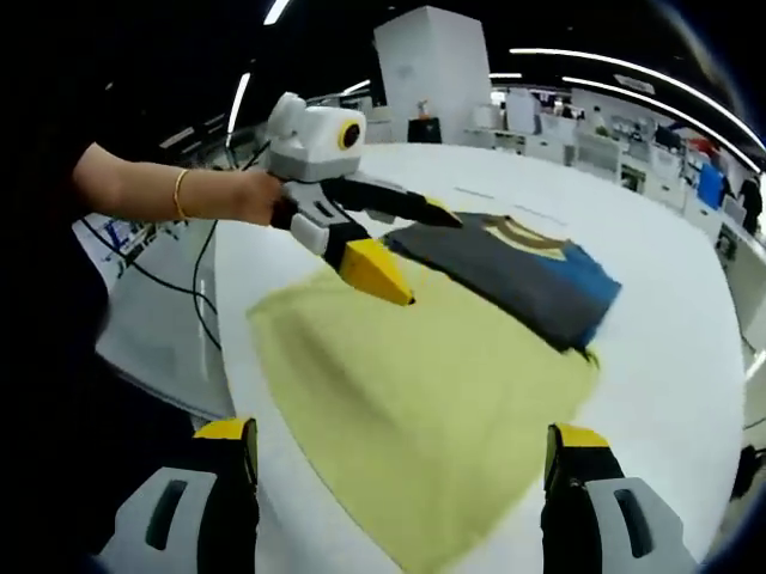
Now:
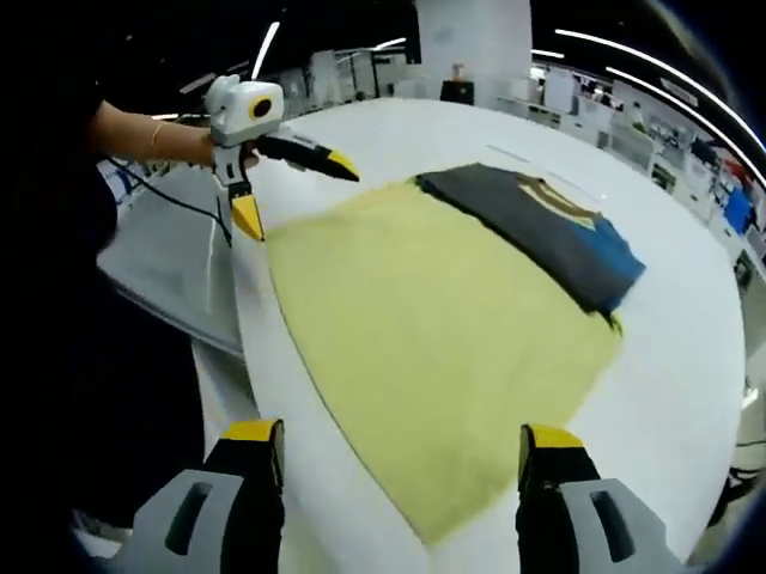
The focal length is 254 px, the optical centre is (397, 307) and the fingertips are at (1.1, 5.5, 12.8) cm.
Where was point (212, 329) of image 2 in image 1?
[209, 405]
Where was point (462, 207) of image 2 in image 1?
[429, 263]
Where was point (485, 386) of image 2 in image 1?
[462, 442]
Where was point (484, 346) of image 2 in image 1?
[457, 404]
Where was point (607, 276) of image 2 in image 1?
[580, 307]
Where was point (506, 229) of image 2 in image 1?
[473, 279]
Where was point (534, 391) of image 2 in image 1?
[511, 440]
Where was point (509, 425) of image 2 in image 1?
[489, 474]
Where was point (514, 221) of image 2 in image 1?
[480, 269]
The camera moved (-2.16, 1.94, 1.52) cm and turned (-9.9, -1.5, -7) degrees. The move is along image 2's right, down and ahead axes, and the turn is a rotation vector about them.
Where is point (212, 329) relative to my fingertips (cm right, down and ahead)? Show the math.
Match in image 1: (209, 405)
Lens distortion: too large to triangulate
Depth by eye ≈ 19.5 cm
Right of the camera ≈ -17.6 cm
Down from the camera ≈ 2.0 cm
Offset = (right, down, depth) - fingertips = (-17.6, 2.0, 19.5) - (1.1, 5.5, 12.8) = (-18.7, -3.5, 6.7) cm
Between the fingers? no
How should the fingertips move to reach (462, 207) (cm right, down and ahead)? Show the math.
Match in image 1: (429, 263)
Lens distortion: too large to triangulate
Depth by eye ≈ 29.4 cm
Right of the camera ≈ 8.2 cm
Down from the camera ≈ -12.6 cm
Offset = (right, down, depth) - fingertips = (8.2, -12.6, 29.4) - (1.1, 5.5, 12.8) = (7.1, -18.1, 16.6) cm
Between the fingers? no
